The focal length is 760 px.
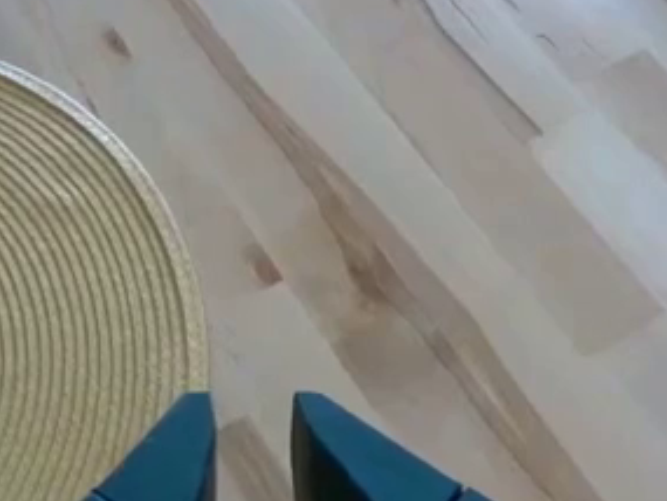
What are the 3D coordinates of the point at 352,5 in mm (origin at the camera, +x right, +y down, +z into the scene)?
(7, -122, 400)

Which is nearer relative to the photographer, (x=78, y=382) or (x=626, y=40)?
(x=78, y=382)

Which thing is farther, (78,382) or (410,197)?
(410,197)

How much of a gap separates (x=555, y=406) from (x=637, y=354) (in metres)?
0.043

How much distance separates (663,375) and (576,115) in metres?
0.126

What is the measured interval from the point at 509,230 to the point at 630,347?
0.068 meters

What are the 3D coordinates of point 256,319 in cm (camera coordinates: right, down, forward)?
(-3.3, 2.9, 31.9)

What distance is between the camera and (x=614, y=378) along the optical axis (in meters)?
0.330

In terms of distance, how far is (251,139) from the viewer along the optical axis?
14.08 inches

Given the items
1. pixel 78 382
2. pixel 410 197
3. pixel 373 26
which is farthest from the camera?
pixel 373 26

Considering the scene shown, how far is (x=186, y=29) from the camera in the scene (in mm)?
382

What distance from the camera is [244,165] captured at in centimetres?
35.1

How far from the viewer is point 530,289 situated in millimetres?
342

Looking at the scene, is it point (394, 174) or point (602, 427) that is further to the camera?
point (394, 174)

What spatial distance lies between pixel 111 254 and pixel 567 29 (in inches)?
9.84

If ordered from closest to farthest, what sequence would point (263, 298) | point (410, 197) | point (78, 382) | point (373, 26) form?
point (78, 382) < point (263, 298) < point (410, 197) < point (373, 26)

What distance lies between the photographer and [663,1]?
0.424 m

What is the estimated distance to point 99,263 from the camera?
1.043 feet

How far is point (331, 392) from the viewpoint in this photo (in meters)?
0.310

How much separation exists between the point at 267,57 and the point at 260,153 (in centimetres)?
5.5

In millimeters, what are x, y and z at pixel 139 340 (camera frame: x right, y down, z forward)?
(-80, 37, 305)

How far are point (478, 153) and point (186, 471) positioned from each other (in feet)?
1.016

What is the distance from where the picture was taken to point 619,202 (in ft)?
1.205
